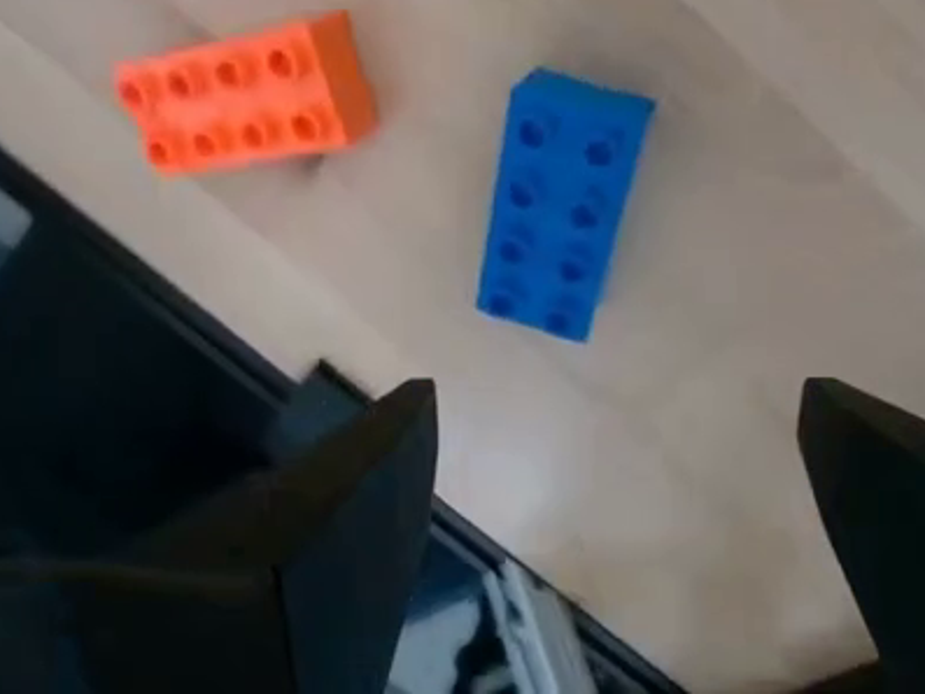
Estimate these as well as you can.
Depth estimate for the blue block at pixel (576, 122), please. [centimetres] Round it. About 17 cm.
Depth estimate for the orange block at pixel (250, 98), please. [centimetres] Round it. About 20 cm.
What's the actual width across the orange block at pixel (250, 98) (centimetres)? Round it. About 3 cm.
